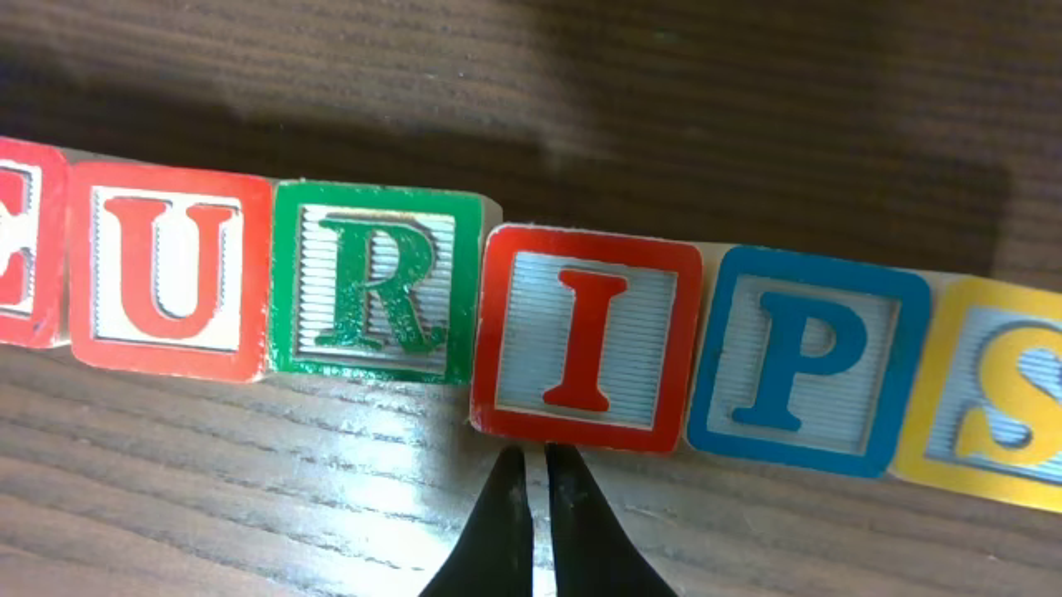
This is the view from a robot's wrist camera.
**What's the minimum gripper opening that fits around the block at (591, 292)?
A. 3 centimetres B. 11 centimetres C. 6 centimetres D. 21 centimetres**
A.

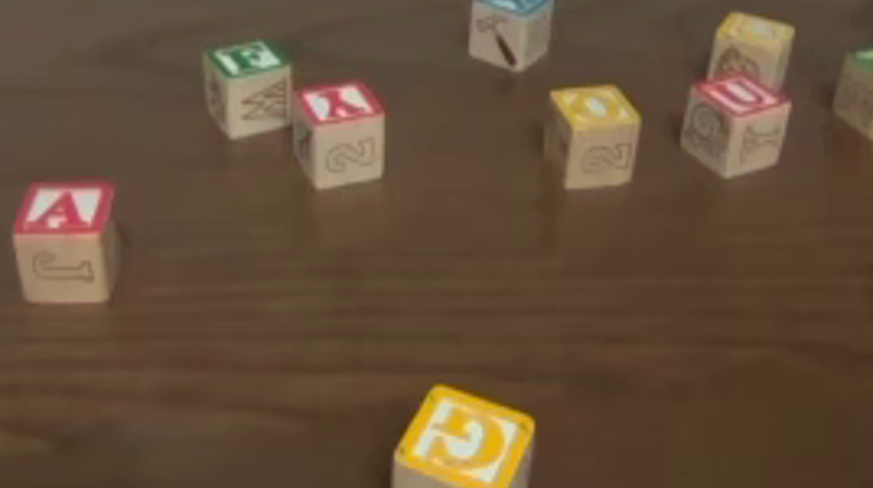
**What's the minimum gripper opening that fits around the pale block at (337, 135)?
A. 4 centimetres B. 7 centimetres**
A.

